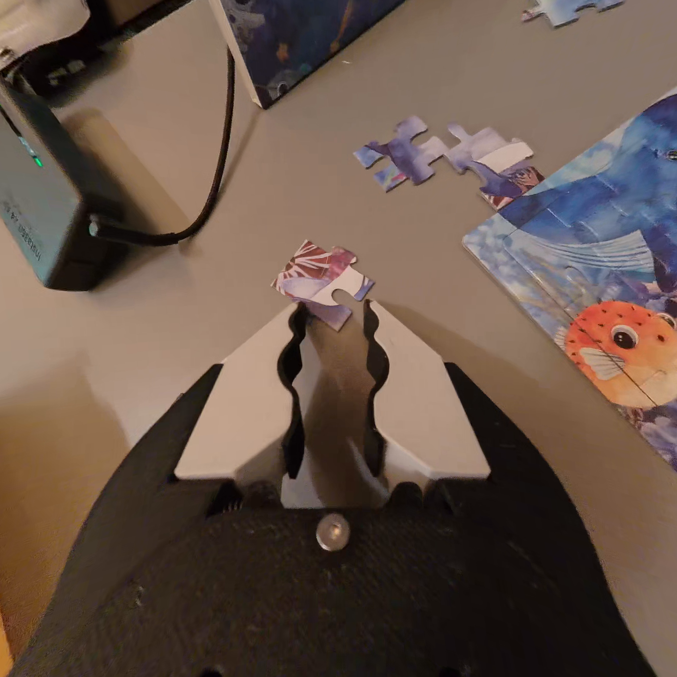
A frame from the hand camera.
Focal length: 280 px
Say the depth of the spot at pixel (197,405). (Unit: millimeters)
80 millimeters
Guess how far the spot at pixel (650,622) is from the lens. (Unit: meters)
0.115 meters
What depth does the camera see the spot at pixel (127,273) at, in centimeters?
16.7 centimeters
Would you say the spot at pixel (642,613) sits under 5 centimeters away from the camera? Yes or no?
no
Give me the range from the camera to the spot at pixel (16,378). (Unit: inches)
6.2 inches
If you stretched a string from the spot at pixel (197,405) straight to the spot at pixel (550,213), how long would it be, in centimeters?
19.4 centimeters
